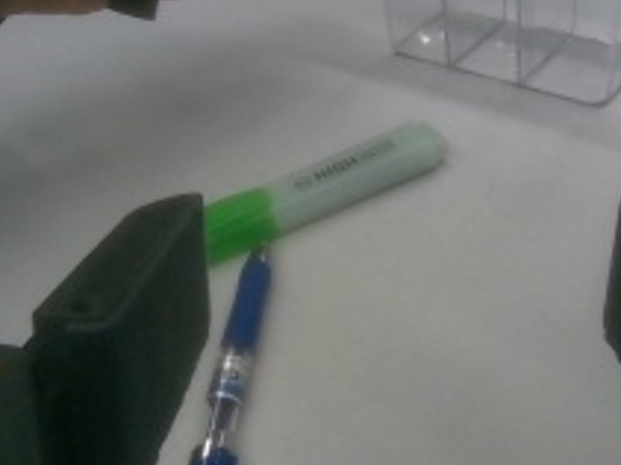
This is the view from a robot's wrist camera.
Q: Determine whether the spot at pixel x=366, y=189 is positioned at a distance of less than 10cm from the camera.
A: nope
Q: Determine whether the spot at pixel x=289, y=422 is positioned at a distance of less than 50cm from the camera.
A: yep
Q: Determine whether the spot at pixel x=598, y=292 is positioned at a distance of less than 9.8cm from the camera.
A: nope
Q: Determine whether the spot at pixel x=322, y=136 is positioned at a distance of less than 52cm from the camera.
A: yep
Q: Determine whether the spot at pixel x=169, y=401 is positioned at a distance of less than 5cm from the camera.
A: nope
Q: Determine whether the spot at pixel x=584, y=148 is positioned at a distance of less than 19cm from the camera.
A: nope
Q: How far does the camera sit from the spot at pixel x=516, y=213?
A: Depth: 24.9cm.
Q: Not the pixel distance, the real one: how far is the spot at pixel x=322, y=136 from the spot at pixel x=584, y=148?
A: Roughly 12.1cm.
